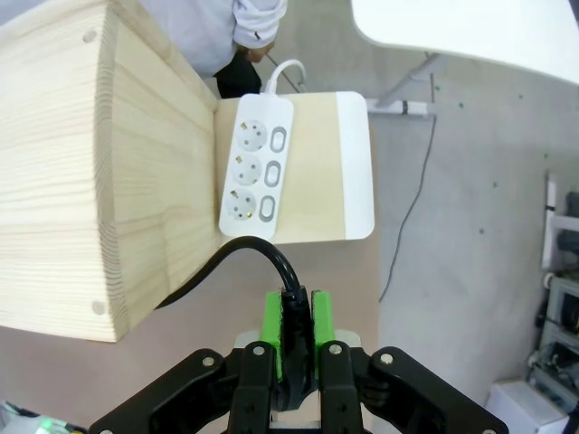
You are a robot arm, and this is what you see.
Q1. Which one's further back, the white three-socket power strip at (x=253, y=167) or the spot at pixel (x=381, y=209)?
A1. The spot at pixel (x=381, y=209)

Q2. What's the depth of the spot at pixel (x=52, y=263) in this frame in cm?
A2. 14 cm

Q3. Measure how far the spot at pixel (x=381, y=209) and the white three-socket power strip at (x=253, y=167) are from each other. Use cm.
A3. 111 cm

